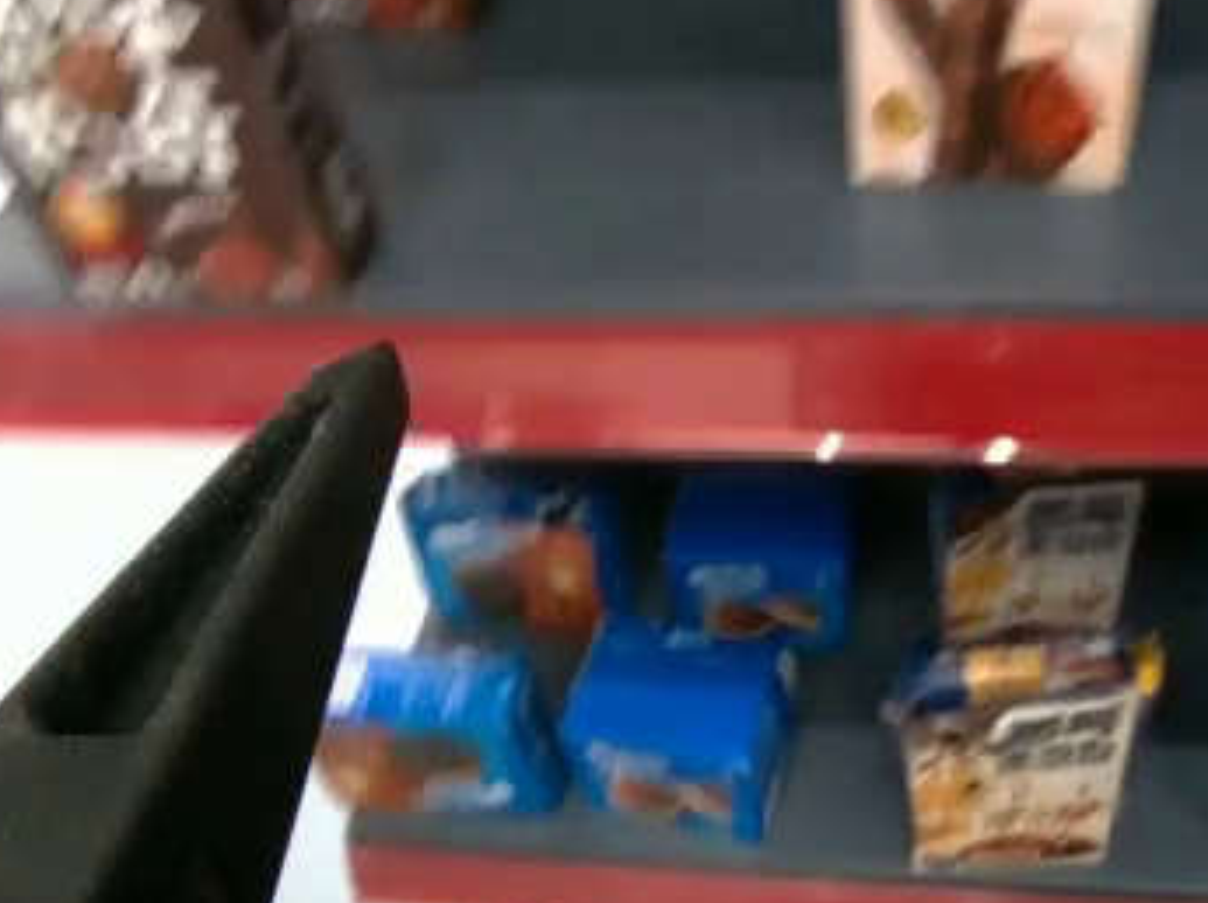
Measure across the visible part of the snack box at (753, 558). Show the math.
Physical size ≈ 11.3 cm
Opposite edges: (663, 558), (849, 558)
Apparent size = 849 - 663 = 186 px
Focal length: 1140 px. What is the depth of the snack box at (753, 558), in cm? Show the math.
Depth = focal length · physical size / apparent size = 1140 · 11.3 / 186 = 69.3 cm
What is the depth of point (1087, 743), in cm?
54.7
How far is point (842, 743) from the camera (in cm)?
68.4
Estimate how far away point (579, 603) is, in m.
0.731
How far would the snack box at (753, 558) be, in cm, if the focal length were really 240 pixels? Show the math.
Depth = focal length · physical size / apparent size = 240 · 11.3 / 186 = 14.6 cm
